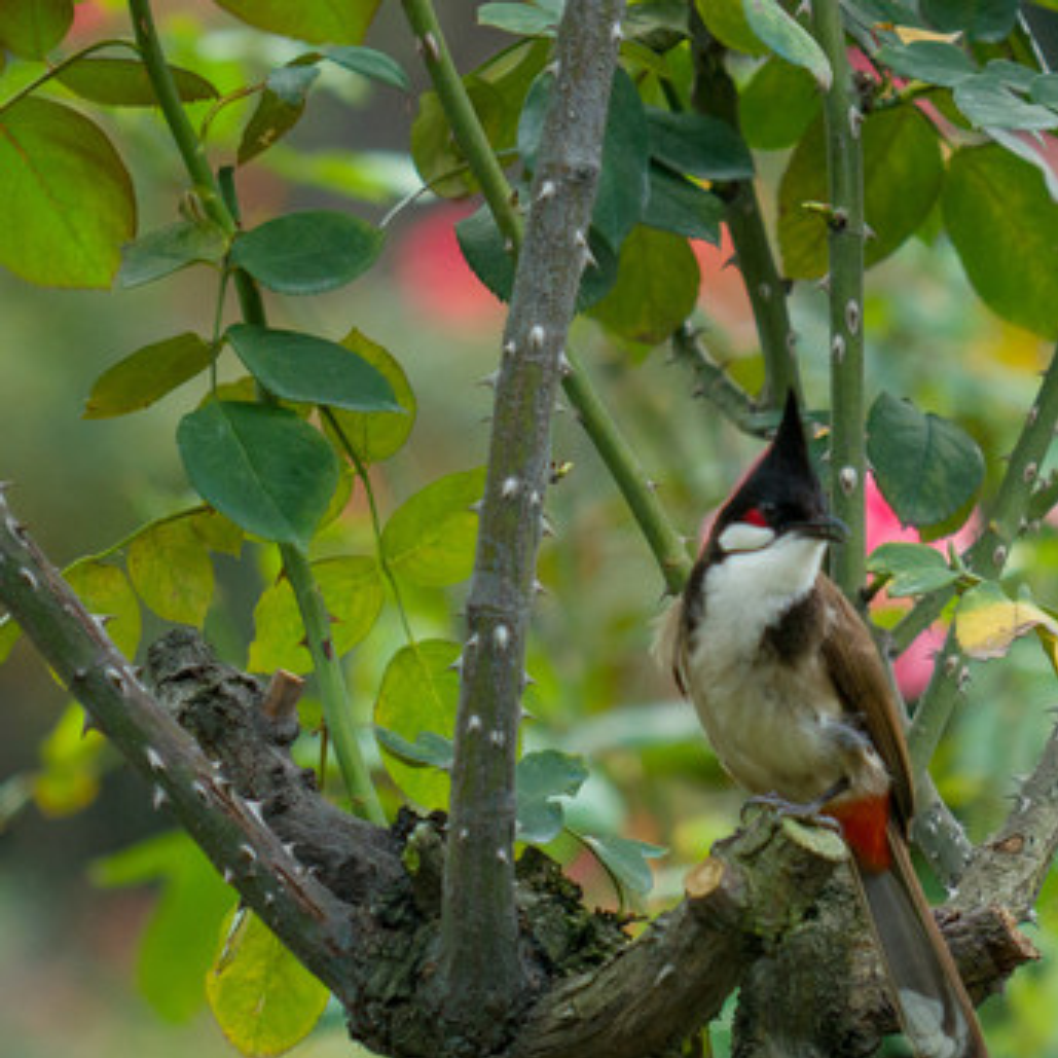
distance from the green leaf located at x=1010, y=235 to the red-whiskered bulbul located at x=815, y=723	151 mm.
